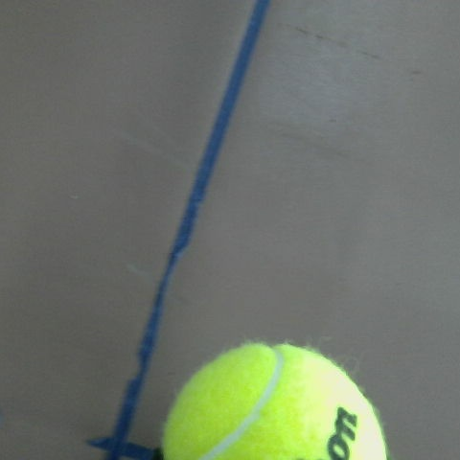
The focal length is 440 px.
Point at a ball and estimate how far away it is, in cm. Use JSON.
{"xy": [264, 402], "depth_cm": 13.1}
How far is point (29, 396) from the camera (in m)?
0.30
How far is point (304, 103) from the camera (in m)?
0.33
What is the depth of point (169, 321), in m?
0.31
